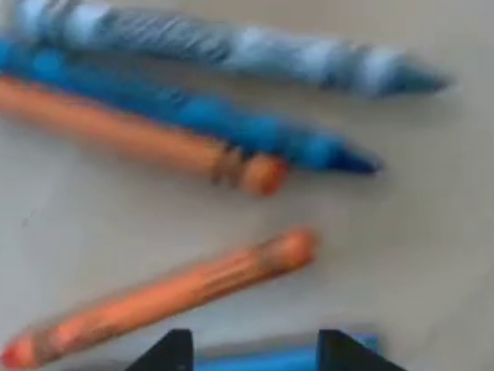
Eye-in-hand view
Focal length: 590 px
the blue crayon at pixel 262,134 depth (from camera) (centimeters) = 12.2
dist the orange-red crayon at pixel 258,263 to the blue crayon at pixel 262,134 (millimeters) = 29
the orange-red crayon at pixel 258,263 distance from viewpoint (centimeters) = 13.3
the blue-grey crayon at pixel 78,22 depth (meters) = 0.121
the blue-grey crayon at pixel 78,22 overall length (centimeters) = 9.2
